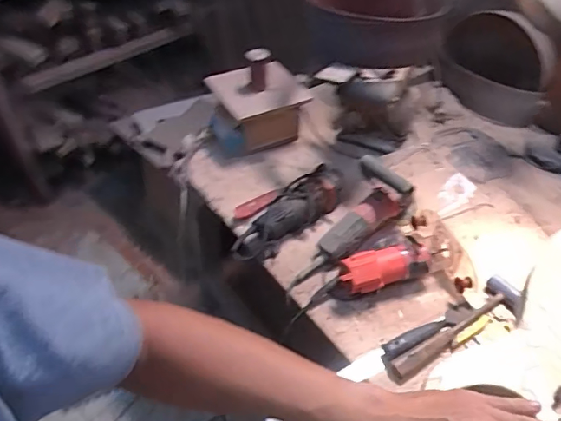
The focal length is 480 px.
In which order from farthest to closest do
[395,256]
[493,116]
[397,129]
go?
[493,116] → [397,129] → [395,256]

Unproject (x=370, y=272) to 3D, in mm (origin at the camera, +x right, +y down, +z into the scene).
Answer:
(165, 113, 871)

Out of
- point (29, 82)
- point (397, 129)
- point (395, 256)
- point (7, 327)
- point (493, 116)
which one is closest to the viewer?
point (7, 327)

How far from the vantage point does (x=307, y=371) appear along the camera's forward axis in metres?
0.420

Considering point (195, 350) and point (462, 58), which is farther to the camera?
point (462, 58)

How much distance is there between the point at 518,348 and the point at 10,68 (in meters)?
1.726

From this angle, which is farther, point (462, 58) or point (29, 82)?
point (29, 82)

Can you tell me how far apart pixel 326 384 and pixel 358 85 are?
0.699 m

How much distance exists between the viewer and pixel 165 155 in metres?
1.734

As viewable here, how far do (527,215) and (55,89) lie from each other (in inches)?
66.43

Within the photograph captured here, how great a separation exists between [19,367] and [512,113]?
131.1cm

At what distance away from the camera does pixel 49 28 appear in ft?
5.147

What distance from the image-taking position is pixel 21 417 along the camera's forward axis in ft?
1.045

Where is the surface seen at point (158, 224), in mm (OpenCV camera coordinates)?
(-432, 49, 1772)

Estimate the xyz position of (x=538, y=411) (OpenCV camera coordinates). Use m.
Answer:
(0.233, 0.181, 0.425)

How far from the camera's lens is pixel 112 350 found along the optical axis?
0.367 metres

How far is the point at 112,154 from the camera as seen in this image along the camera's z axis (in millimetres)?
2077

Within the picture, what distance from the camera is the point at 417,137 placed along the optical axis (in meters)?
1.244

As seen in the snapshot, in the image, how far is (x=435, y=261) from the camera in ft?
3.010

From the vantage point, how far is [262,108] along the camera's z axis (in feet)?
3.692

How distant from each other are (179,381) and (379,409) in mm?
169

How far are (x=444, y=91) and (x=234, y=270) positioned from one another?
2.788 feet

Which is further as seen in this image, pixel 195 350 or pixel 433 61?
pixel 433 61
